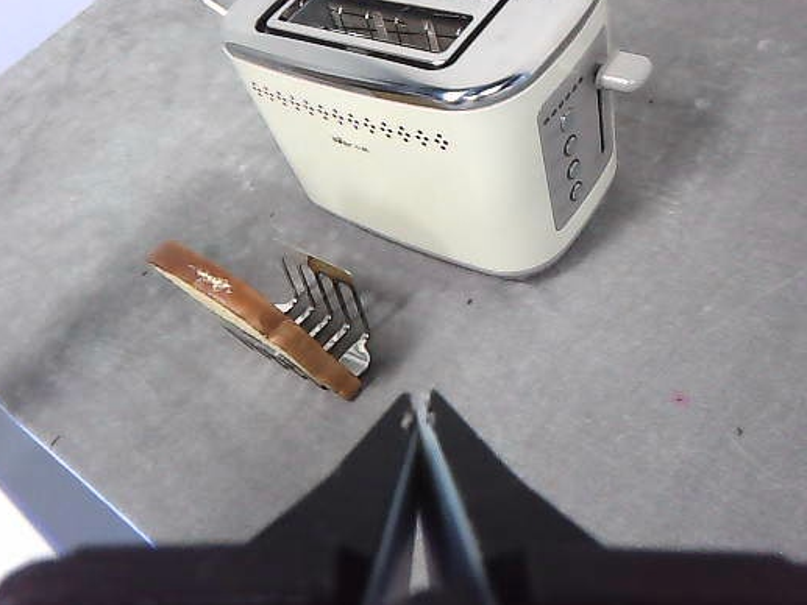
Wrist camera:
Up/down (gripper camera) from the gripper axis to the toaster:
Up
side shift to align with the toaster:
Right by 0.5 centimetres
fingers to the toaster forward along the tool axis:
29.6 centimetres
